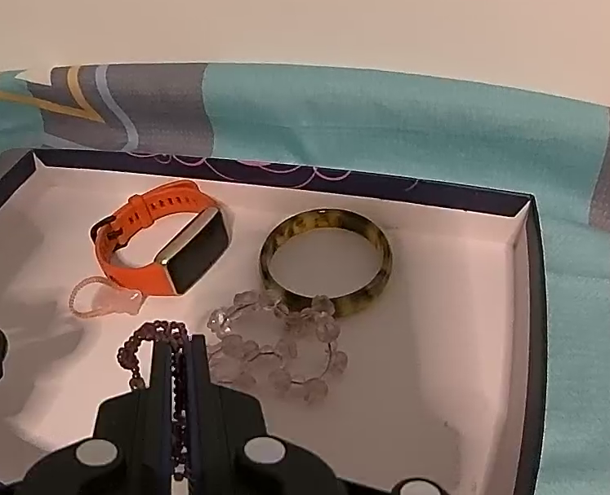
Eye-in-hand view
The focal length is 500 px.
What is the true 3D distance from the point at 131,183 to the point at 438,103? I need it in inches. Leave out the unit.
7.3
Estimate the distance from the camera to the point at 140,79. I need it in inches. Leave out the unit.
12.7
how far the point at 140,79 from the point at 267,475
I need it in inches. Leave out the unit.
12.3
